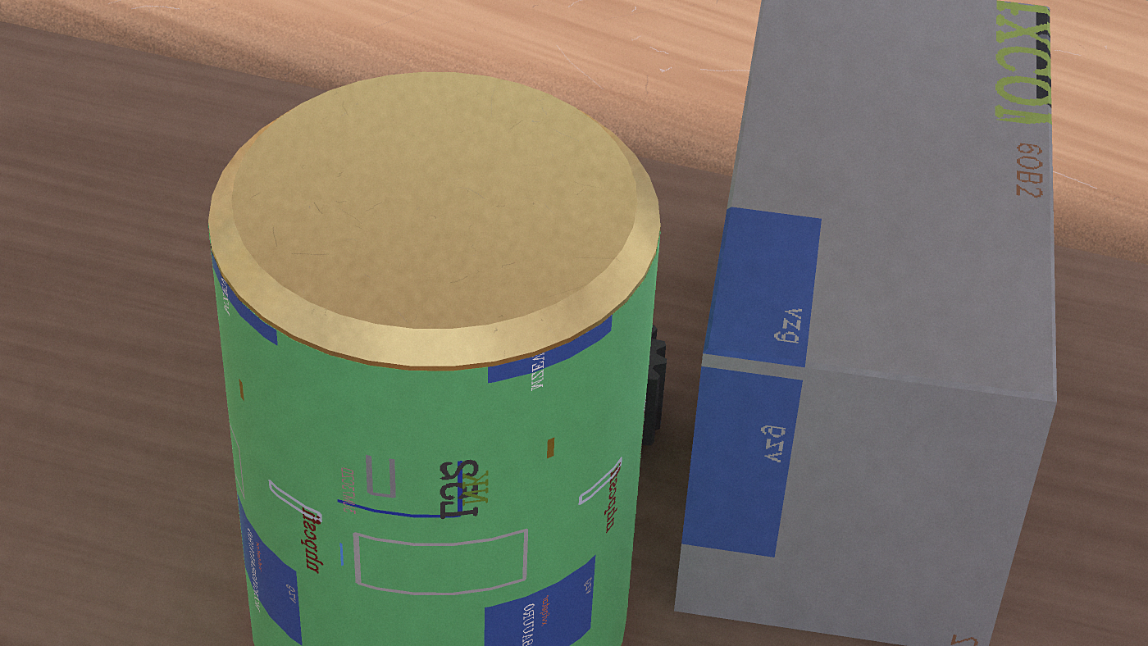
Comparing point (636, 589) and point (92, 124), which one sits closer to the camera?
point (636, 589)

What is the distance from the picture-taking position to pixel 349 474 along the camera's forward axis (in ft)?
1.086

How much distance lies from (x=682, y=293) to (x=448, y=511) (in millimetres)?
162

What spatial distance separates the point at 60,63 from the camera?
54.2 cm

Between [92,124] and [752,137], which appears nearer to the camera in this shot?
[752,137]

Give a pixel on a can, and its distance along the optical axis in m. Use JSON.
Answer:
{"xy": [435, 365], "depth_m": 0.312}

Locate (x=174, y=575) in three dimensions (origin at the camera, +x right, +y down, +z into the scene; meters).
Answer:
(-0.081, 0.051, 0.417)

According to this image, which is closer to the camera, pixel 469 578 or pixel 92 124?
pixel 469 578

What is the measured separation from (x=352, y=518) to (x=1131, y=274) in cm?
23.7

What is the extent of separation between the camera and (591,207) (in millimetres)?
335

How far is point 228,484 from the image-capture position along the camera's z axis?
1.428ft

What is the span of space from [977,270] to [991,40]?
76mm

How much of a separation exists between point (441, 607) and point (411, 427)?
44mm

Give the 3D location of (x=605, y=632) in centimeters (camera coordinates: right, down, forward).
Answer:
(0.6, 5.8, 38.4)

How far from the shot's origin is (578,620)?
37.0 cm

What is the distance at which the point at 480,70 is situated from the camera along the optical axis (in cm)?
56.3

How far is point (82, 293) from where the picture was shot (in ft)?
1.566

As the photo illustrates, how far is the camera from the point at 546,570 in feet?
1.158
